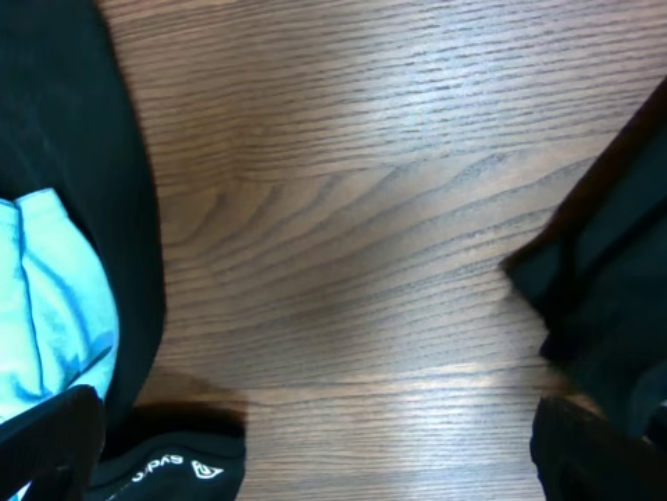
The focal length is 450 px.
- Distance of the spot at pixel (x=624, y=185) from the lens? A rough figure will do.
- Looks like 23 cm.
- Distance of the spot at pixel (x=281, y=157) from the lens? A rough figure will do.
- Looks like 24 cm.
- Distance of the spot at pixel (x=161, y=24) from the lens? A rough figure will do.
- Looks like 22 cm.
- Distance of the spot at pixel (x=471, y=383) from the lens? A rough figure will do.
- Looks like 27 cm.
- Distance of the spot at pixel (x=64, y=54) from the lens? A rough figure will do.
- Looks like 21 cm.
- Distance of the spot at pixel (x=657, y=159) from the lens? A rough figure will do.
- Looks like 22 cm.
